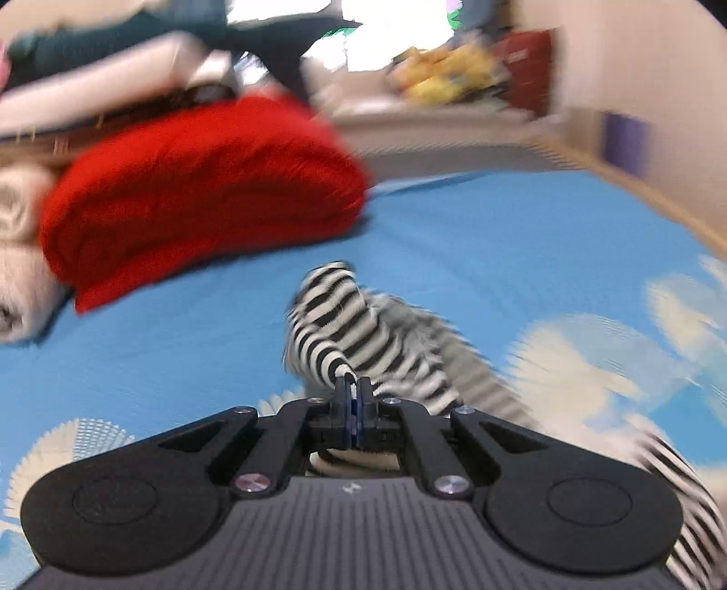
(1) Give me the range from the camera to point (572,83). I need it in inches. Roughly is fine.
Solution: Roughly 37 inches.
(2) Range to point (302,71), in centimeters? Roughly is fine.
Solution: Its depth is about 56 centimeters.
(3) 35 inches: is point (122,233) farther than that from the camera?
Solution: no
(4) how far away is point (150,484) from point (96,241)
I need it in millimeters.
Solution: roughly 525 millimeters
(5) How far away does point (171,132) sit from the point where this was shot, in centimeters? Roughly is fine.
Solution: I'd estimate 41 centimeters.
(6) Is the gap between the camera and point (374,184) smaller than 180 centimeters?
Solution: yes
